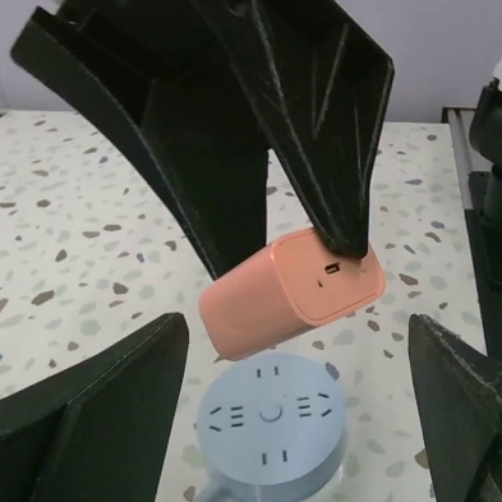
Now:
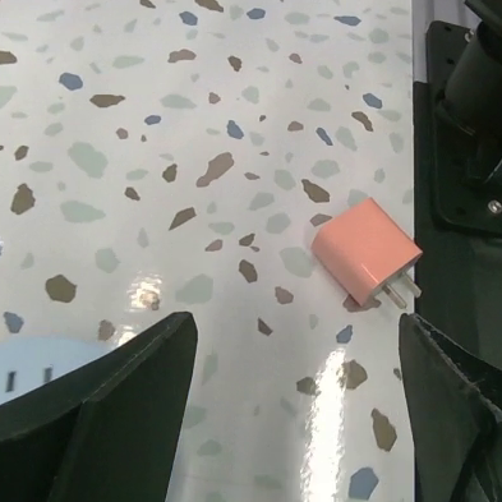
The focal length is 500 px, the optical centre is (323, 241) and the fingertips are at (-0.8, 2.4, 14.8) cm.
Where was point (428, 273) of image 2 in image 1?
[491, 319]
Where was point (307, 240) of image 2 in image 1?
[407, 305]
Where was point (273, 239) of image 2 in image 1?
[387, 307]
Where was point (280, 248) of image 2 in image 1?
[392, 311]
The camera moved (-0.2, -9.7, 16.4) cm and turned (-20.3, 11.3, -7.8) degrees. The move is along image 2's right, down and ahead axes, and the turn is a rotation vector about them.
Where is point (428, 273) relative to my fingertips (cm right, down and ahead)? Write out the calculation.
Match in image 1: (491, 319)
Lens distortion: small
Without the rotation = (491, 319) rotated by (20.3, -11.3, 7.8) degrees = (387, 155)
Parallax in y = 155 − 273 = -118 px
Pixels from centre = 155 − 241 = -86 px
Depth = (focal length × move down − pixels from centre × move ahead) / parallax = (500 × (-9.7) − (-86) × 16.4) / (-118) = (-4850 − (-1410.4)) / (-118) = -3439.6 / (-118) = 29.1 cm
Right of the camera = (x − centre x) × depth / focal length = (428 − 323) × 29.1 / 500 = 6.1 cm
Down from the camera = (y − centre y) × depth / focal length = (273 − 241) × 29.1 / 500 = 1.9 cm
Offset = (right, down, depth) − fingertips = (6.1, 1.9, 29.1) − (-0.8, 2.4, 14.8) = (6.9, -0.5, 14.3) cm
If I closed now, would that point be between the fingertips? no
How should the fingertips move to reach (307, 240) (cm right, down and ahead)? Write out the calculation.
Match in image 1: (407, 305)
Lens distortion: small
Without the rotation = (407, 305) rotated by (20.3, -11.3, 7.8) degrees = (310, 130)
Parallax in y = 130 − 240 = -110 px
Pixels from centre = 130 − 241 = -111 px
Depth = (focal length × move down − pixels from centre × move ahead) / parallax = (500 × (-9.7) − (-111) × 16.4) / (-110) = (-4850 − (-1820.4)) / (-110) = -3029.6 / (-110) = 27.5 cm
Right of the camera = (x − centre x) × depth / focal length = (307 − 323) × 27.5 / 500 = -0.9 cm
Down from the camera = (y − centre y) × depth / focal length = (240 − 241) × 27.5 / 500 = -0.1 cm
Offset = (right, down, depth) − fingertips = (-0.9, -0.1, 27.5) − (-0.8, 2.4, 14.8) = (-0.1, -2.5, 12.7) cm
If I closed now, would that point be between the fingertips? no
